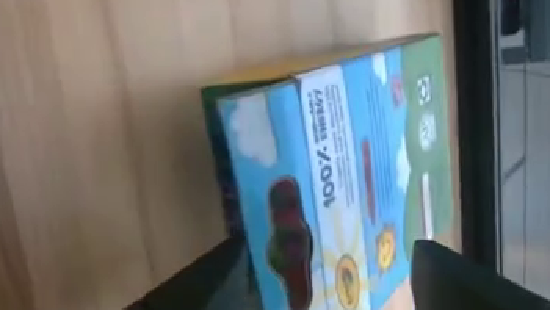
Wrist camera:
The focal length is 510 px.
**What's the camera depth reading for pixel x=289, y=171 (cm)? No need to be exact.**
10 cm

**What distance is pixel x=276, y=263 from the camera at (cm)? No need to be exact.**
10 cm

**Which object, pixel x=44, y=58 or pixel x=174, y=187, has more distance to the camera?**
Pixel x=174, y=187

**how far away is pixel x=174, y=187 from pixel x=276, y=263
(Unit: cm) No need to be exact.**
3 cm

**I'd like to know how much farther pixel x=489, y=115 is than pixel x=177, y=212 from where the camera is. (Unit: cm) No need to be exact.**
17 cm

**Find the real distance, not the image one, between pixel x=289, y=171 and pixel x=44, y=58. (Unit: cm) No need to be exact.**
5 cm

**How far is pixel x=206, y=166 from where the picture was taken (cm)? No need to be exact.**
12 cm

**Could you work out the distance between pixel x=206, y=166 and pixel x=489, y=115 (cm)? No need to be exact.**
21 cm

